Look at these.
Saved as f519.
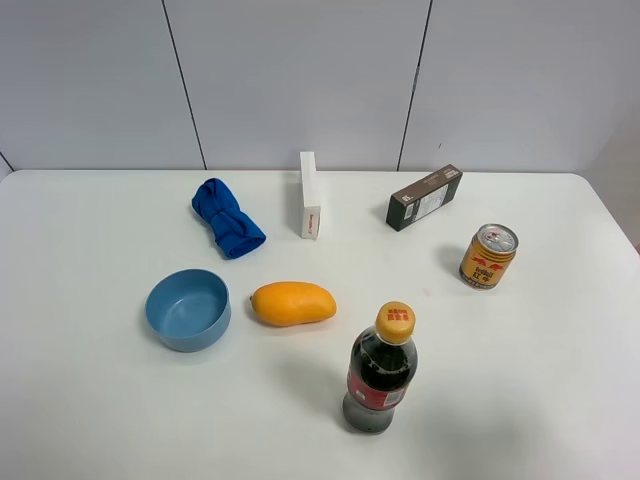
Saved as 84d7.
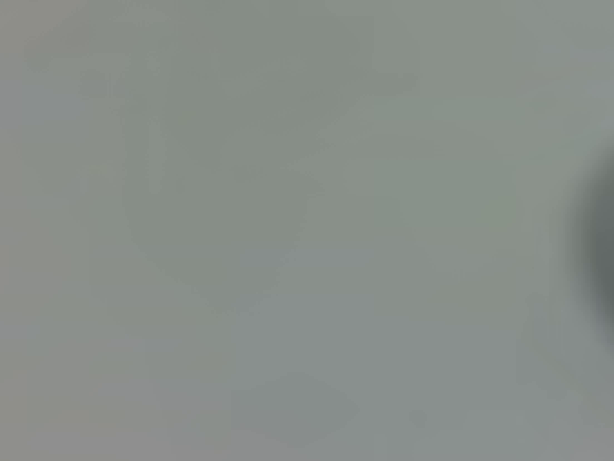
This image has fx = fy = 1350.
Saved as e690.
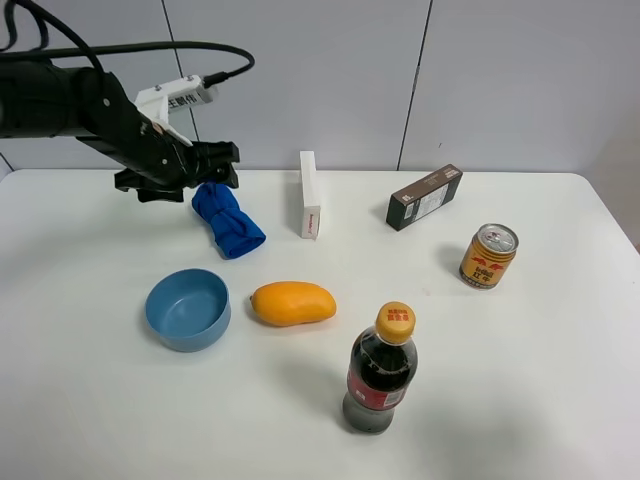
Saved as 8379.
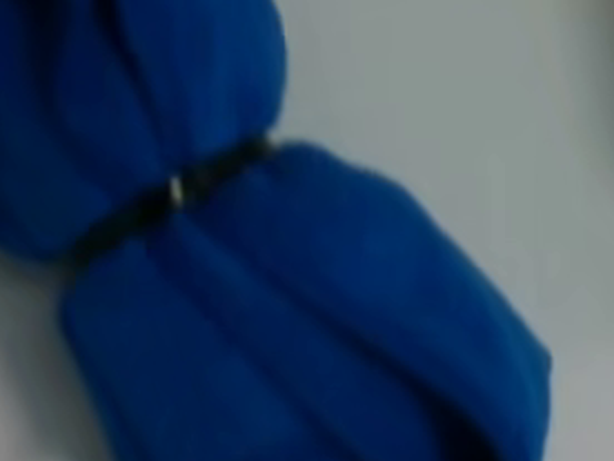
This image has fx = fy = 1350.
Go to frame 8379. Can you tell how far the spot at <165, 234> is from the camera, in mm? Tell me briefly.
198 mm or so.
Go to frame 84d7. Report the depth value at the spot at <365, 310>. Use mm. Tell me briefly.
About 417 mm.
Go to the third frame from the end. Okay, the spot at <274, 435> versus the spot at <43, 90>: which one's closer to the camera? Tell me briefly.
The spot at <274, 435>.
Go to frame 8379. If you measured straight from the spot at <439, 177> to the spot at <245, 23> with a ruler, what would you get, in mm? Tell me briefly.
82 mm
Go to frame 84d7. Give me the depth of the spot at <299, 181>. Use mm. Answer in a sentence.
I'd say 449 mm.
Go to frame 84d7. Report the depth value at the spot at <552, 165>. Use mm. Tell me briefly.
448 mm.
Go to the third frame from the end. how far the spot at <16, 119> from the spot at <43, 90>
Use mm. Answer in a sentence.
I'd say 15 mm.
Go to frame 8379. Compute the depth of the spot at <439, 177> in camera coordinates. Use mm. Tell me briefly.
Maybe 267 mm.
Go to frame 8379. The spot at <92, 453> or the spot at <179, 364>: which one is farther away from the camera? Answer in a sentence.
That's the spot at <92, 453>.
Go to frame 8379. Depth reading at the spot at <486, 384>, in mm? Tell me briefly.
Around 201 mm.
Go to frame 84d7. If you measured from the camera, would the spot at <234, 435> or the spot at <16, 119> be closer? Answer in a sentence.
That's the spot at <234, 435>.
